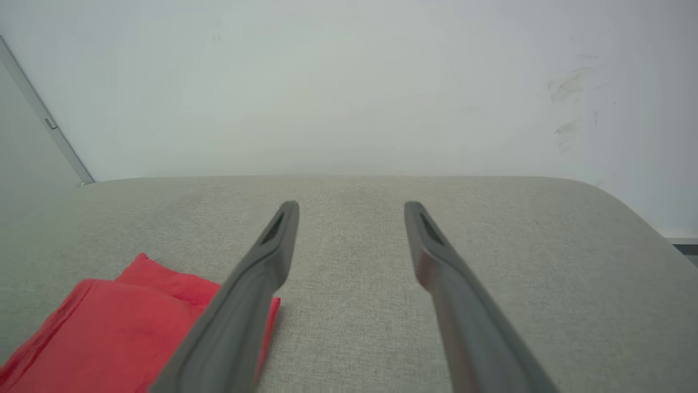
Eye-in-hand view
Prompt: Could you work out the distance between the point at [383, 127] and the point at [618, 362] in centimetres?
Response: 53.4

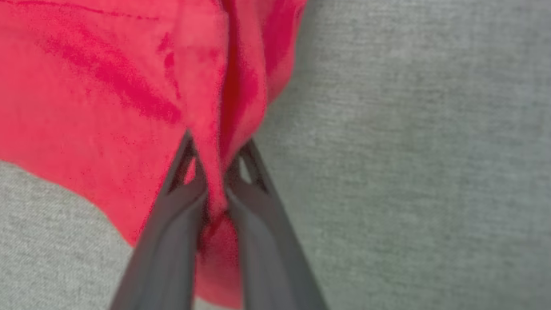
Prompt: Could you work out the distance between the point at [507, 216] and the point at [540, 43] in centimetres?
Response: 5.0

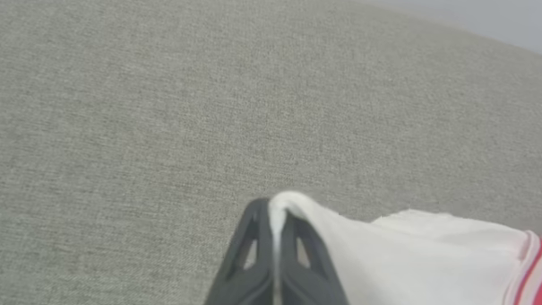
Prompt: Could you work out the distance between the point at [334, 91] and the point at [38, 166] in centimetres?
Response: 17.9

